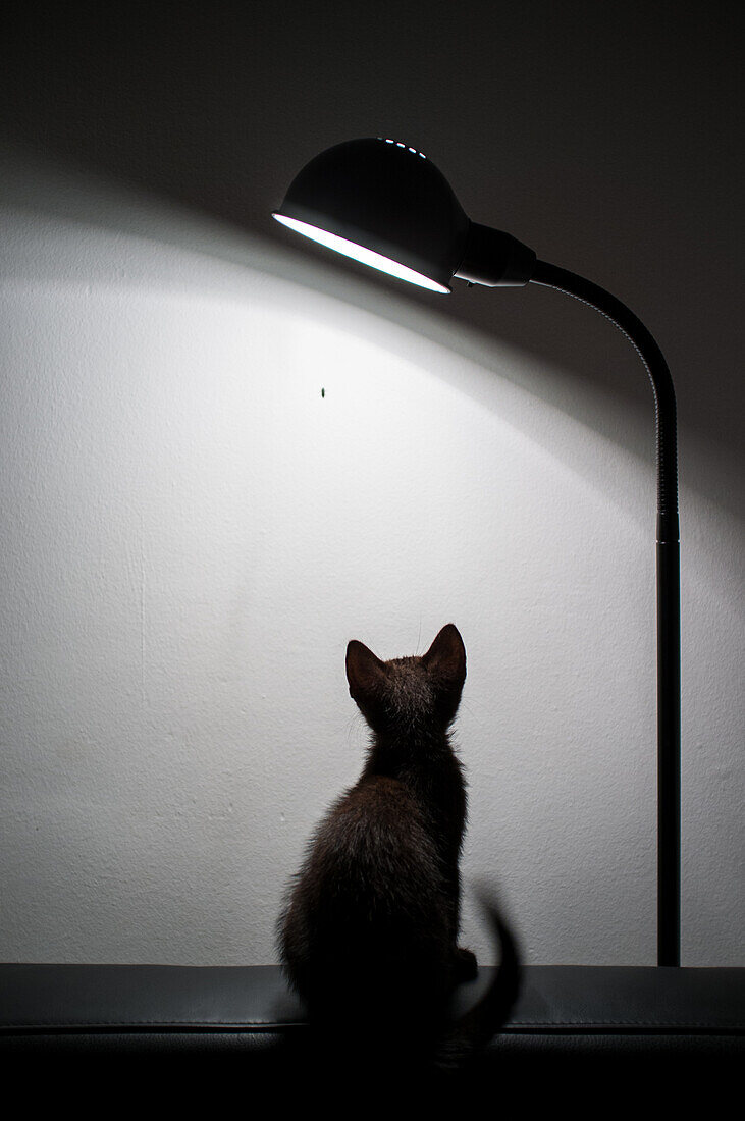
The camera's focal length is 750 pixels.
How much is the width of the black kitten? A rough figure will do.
Close to 15 cm.
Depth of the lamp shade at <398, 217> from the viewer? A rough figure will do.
Its depth is about 55 cm.
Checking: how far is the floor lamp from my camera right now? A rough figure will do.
56 cm or so.
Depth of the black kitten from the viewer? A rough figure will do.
Somewhere near 57 cm.
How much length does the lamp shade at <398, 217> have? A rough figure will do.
I'd put the lamp shade at <398, 217> at 19 cm.
